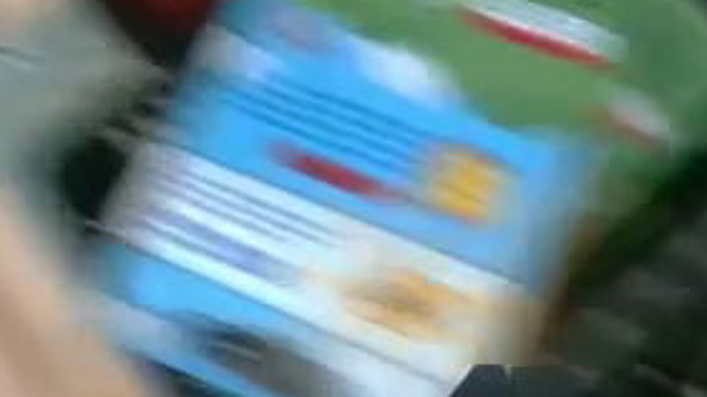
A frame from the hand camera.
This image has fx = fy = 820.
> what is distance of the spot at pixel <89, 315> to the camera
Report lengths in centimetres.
42
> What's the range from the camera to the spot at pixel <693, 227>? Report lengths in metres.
0.16
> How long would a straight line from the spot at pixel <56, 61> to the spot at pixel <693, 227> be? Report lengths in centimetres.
40
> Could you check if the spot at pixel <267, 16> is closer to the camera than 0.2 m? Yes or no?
Yes.
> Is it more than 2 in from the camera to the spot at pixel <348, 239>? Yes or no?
Yes.
